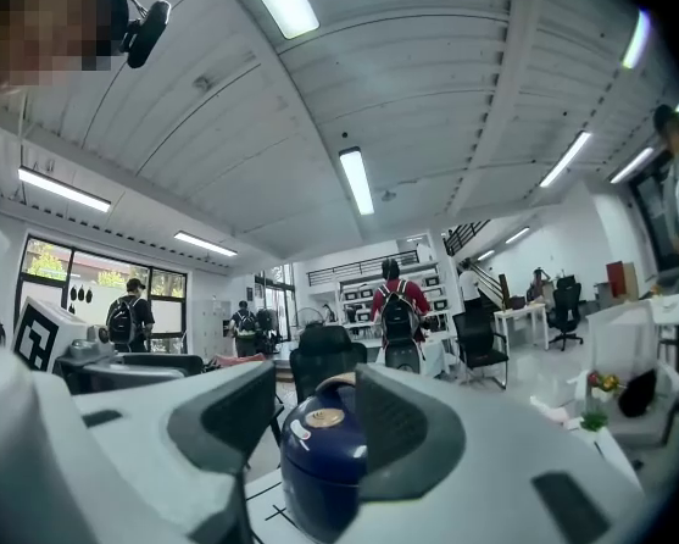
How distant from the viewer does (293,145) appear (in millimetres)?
1634

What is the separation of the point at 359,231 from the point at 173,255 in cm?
405.2

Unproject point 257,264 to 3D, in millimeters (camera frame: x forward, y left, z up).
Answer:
(4326, 2038, 206)

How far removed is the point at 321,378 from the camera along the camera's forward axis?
3.586 feet

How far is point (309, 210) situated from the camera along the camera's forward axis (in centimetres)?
282.2

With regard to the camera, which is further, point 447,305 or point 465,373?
point 447,305

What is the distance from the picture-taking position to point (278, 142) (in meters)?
1.543

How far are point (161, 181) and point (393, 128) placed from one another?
2.669 metres

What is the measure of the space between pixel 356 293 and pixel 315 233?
1420 mm

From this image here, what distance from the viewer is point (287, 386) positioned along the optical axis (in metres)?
3.010

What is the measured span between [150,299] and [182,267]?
1.063 meters

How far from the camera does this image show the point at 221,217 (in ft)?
8.158

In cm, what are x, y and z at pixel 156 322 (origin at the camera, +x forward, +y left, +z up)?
(274.0, 387.8, -109.2)

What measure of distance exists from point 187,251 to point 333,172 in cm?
359.3

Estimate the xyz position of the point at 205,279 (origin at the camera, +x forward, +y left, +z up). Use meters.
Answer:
(3.900, 3.342, -0.189)

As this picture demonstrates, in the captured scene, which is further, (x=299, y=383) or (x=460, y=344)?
(x=460, y=344)

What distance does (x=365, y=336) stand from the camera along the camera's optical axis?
12.586 feet

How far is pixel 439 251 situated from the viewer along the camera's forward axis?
3.464m

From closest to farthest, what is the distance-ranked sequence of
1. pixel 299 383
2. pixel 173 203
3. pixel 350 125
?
pixel 299 383, pixel 350 125, pixel 173 203

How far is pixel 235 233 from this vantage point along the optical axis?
2895 millimetres

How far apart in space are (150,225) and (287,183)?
243.3cm

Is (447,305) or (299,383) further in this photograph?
(447,305)

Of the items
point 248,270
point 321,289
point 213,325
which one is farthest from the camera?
point 321,289
